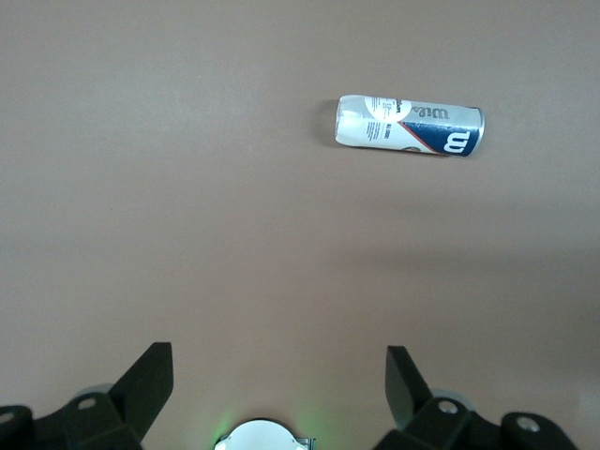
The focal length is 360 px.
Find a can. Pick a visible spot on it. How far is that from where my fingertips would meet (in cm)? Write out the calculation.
Where the fingertips would meet: pixel (280, 366), depth: about 16.4 cm
Can: pixel (378, 122), depth: about 52.7 cm
Forward = object depth - fingertip depth = 52.7 - 16.4 = 36.3 cm
Right of the fingertips: about 12.0 cm
Down from the fingertips: about -21.7 cm
Straight-line distance = sqrt(forward^2 + right^2 + down^2) = sqrt(36.3^2 + 12.0^2 + (-21.7)^2) = 44.0 cm
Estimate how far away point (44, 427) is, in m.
0.100
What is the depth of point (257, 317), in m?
0.673
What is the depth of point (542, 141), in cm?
60.0
